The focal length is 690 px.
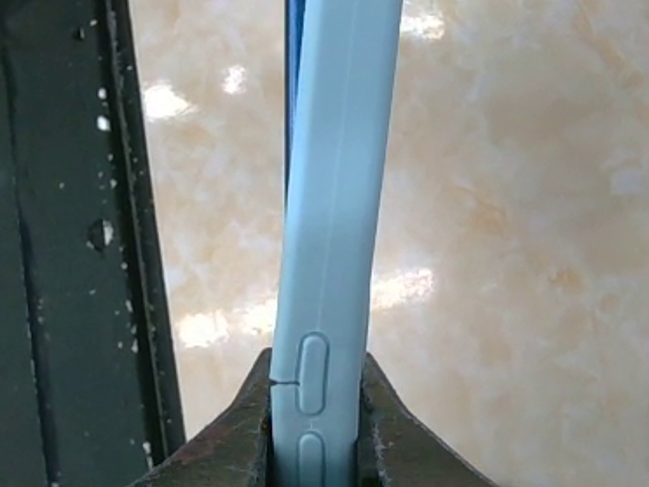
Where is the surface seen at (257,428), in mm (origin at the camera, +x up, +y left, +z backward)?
(-27, 10, -98)

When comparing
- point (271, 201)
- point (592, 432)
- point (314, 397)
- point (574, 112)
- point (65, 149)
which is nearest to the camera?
point (314, 397)

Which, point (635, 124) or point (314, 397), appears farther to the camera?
point (635, 124)

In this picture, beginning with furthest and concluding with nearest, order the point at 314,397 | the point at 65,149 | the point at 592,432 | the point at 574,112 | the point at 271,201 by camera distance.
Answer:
the point at 65,149 > the point at 271,201 > the point at 574,112 > the point at 592,432 > the point at 314,397

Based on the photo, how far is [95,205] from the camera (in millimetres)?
394

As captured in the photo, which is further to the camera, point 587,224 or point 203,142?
point 203,142

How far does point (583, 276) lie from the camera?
1.074 feet

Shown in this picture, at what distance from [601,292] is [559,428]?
0.224 ft

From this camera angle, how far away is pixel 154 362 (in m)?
0.38

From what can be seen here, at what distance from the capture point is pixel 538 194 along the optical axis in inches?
13.31

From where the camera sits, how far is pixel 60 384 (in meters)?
0.38

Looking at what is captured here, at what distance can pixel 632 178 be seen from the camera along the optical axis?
328mm

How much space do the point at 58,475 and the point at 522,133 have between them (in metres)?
0.31

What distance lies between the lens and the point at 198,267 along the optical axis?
0.38 metres

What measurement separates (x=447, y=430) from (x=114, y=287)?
19.7 centimetres

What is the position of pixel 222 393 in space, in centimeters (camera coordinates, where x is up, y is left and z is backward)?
(-8.0, 5.4, -36.3)

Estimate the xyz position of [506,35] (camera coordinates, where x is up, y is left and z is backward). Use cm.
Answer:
(10.7, -9.4, -35.3)

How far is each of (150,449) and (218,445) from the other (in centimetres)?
29.6

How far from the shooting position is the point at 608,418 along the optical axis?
316 mm

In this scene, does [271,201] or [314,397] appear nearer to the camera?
[314,397]

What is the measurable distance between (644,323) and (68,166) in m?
0.32

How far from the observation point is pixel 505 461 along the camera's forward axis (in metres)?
0.32
